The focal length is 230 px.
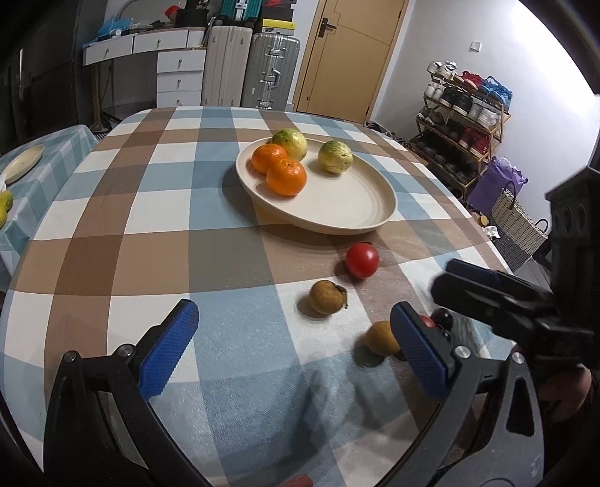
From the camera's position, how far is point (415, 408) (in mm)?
116

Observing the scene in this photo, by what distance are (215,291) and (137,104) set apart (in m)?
2.294

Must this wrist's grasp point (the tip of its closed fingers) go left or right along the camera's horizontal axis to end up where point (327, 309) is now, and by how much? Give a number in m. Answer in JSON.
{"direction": "right", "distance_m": 0.023}

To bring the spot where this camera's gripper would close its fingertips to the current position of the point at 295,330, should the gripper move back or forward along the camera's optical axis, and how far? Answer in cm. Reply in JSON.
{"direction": "forward", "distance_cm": 2.1}

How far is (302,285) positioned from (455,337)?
0.518 feet

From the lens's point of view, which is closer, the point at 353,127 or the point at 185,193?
the point at 185,193

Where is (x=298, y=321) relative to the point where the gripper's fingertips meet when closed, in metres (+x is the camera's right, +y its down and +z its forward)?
(0.003, 0.027, 0.026)

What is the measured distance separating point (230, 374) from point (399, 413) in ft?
0.400

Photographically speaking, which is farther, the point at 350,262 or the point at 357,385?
the point at 350,262

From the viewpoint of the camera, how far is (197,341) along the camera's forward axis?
12.8cm

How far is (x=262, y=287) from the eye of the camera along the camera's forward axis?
0.559 feet

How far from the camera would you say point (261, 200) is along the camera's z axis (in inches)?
8.05

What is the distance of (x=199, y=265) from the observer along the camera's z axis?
170mm

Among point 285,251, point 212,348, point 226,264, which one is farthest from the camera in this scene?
point 285,251

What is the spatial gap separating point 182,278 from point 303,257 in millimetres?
103

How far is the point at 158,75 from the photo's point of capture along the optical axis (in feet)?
3.667

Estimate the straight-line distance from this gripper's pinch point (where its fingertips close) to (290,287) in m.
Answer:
0.046

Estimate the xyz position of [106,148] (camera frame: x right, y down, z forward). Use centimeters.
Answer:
(-30.4, -14.0, 26.2)

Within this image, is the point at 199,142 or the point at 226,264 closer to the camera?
the point at 226,264

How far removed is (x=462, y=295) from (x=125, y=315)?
214 mm

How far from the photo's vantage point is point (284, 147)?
276mm

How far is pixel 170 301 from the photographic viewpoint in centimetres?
14.3

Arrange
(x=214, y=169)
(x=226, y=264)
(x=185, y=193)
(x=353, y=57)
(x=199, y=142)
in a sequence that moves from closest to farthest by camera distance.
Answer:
(x=226, y=264) → (x=185, y=193) → (x=214, y=169) → (x=199, y=142) → (x=353, y=57)

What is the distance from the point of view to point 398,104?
2032 millimetres

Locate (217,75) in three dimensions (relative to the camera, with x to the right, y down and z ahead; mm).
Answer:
(-540, -1130, 1284)

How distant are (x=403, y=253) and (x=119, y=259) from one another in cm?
28.0

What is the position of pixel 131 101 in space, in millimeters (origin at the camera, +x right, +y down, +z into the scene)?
(-1498, -1228, 1460)
